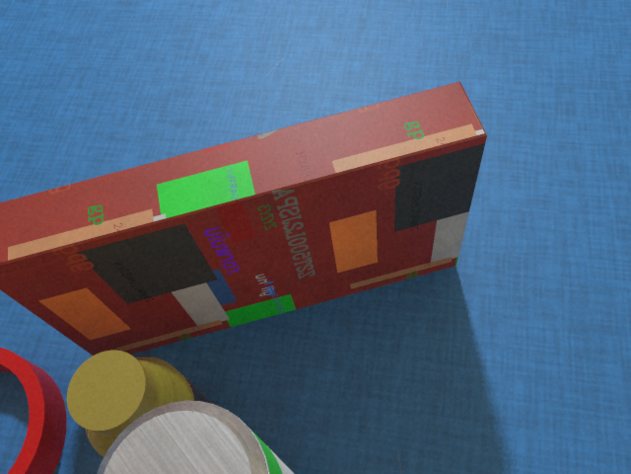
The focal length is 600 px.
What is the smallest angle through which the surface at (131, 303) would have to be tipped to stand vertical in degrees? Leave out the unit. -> 0
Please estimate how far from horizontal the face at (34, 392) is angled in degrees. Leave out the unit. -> 0
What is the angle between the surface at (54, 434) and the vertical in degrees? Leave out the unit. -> 0
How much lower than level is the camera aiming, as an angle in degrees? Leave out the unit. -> 61
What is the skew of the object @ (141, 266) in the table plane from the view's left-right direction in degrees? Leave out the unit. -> 14
